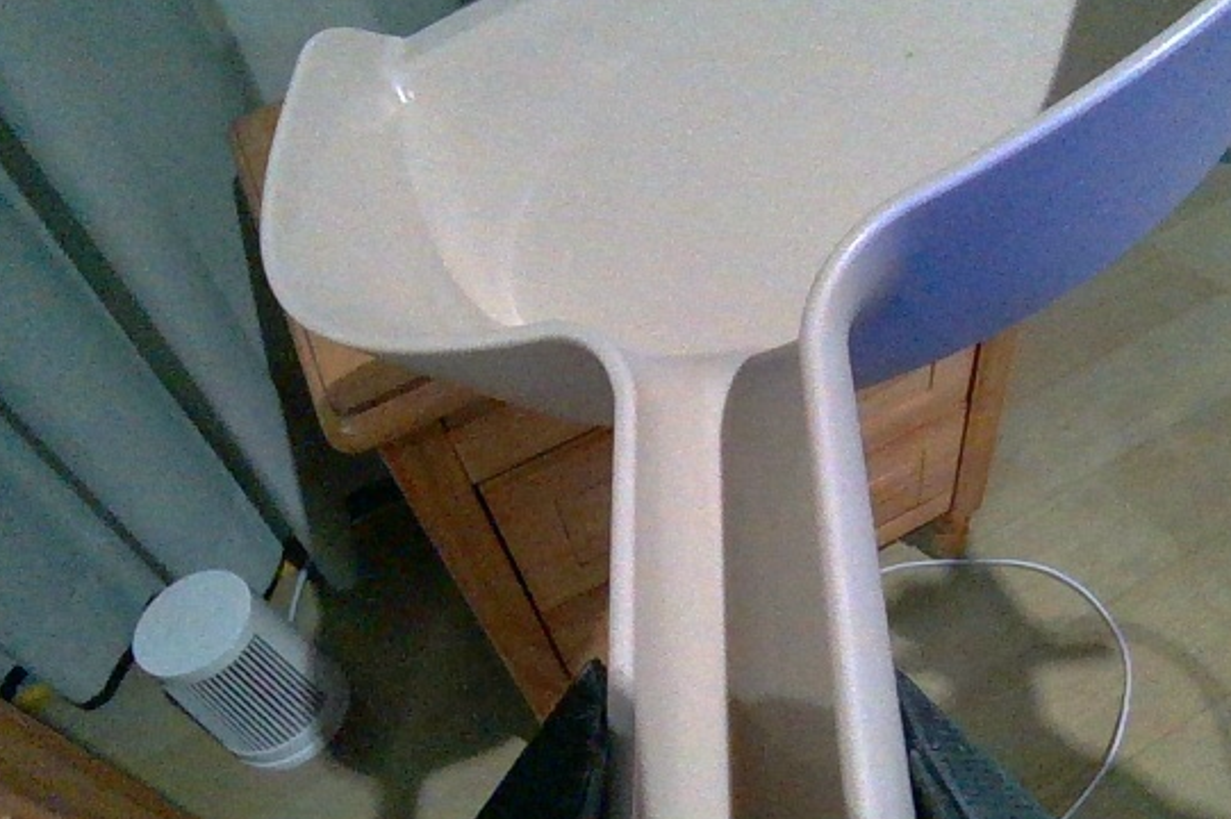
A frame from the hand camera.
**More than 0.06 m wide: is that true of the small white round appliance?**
Yes.

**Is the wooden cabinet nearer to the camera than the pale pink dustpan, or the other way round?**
pale pink dustpan

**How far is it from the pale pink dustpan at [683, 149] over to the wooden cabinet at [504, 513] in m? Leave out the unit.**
0.360

